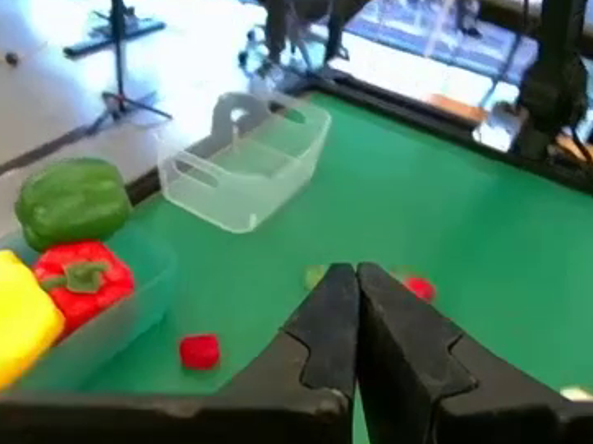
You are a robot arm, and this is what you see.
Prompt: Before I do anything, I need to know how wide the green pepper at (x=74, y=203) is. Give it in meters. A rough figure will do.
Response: About 0.08 m.

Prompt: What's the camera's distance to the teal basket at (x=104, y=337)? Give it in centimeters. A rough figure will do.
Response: About 40 cm.

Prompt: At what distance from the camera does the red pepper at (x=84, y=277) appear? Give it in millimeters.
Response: About 396 mm.

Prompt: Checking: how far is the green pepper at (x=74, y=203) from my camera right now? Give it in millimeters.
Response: About 416 mm.

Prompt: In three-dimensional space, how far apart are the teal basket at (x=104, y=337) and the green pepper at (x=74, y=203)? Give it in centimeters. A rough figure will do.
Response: About 11 cm.

